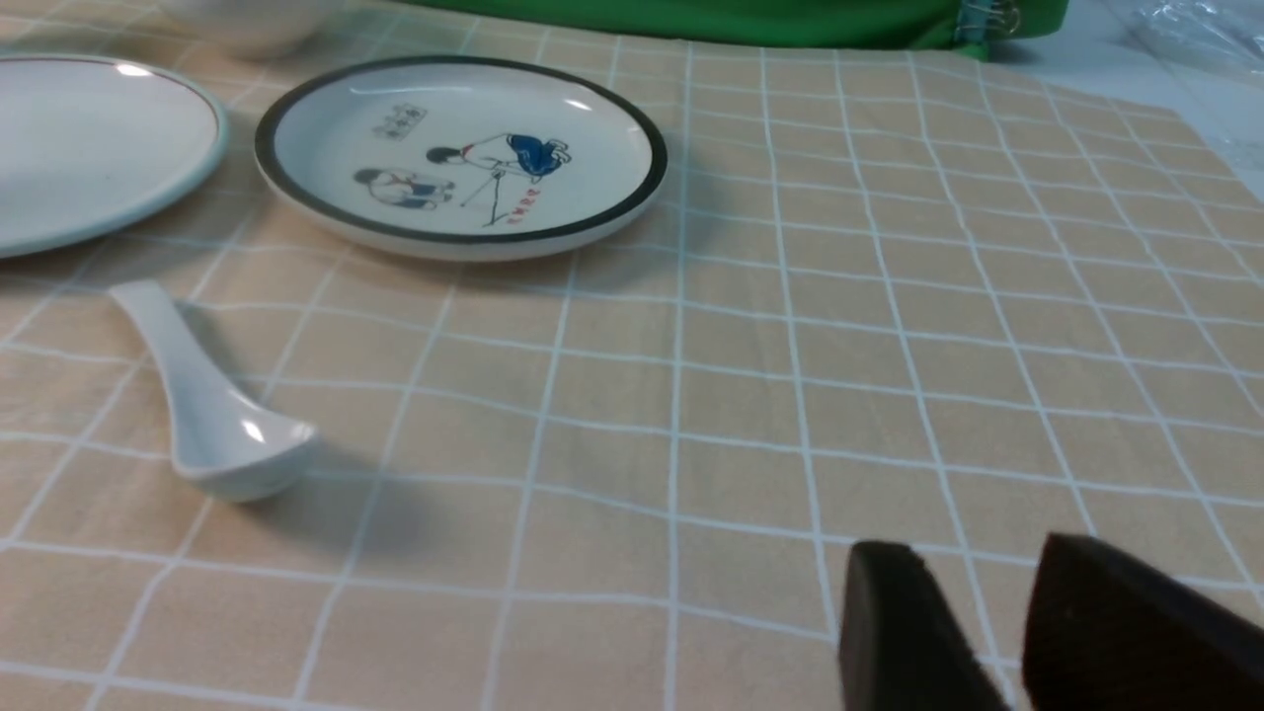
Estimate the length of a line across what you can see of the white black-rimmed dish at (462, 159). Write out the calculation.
Real span ≈ 18.7 cm
Edge pixels: (255, 152), (665, 164)
Span in the image = √((665 - 255)² + (164 - 152)²) = 410 px
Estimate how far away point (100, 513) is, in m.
0.274
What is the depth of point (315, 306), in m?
0.359
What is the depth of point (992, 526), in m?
0.315
